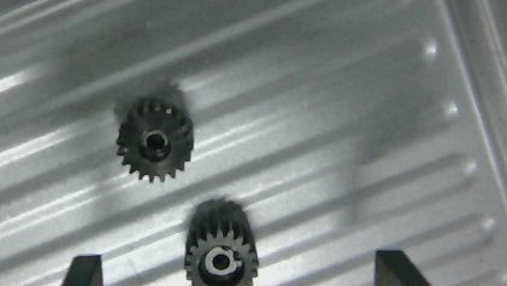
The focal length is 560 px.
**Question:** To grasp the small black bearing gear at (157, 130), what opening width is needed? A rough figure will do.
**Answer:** The small black bearing gear at (157, 130): about 21 mm.

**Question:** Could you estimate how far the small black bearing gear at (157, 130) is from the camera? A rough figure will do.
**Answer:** Looks like 154 mm.

